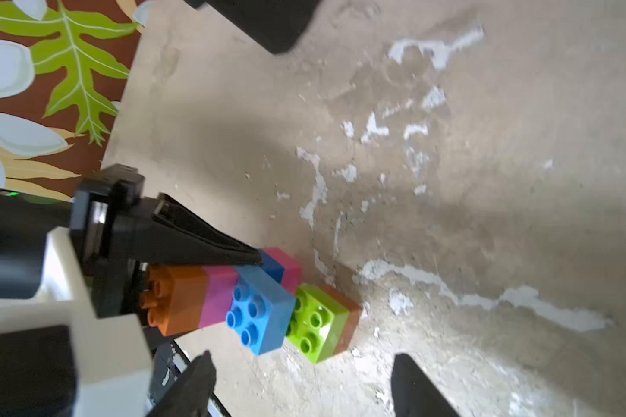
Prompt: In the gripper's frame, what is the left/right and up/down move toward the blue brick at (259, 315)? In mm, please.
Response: 23 millimeters to the left; 33 millimeters down

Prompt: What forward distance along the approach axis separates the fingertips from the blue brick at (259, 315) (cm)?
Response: approx. 5.4 centimeters

